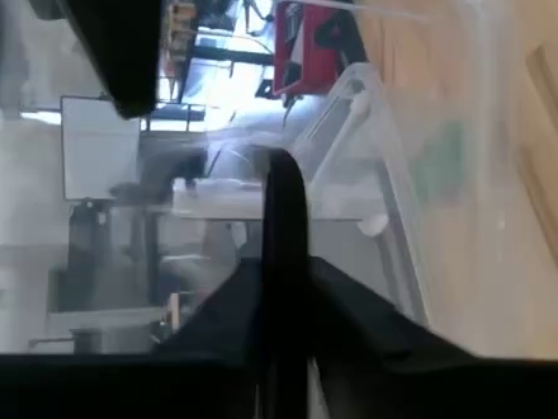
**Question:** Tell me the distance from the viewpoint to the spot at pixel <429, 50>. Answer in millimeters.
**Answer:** ~499 millimeters

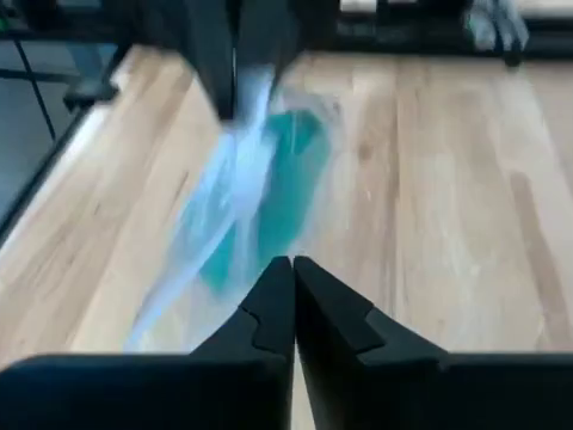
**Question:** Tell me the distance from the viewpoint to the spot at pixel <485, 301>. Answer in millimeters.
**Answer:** ~269 millimeters

